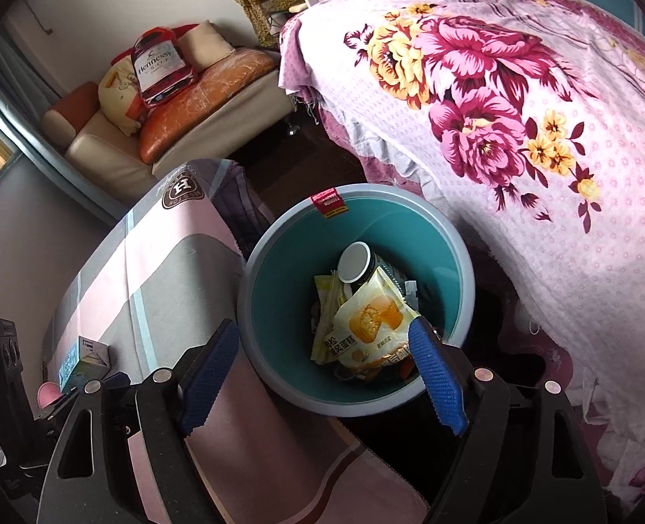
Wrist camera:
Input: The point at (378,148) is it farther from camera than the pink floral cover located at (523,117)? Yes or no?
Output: yes
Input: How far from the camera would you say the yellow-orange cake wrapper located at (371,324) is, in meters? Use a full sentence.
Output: The yellow-orange cake wrapper located at (371,324) appears at a camera distance of 0.310 meters.
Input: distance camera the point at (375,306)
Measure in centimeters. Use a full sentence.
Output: The camera is separated from the point at (375,306) by 30.6 centimeters.
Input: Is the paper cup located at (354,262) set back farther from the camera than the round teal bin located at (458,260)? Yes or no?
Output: yes
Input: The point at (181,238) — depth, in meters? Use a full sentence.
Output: The estimated depth of the point at (181,238) from the camera is 0.277 meters.
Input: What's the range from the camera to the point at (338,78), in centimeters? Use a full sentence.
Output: The point at (338,78) appears at a camera distance of 35.4 centimeters.
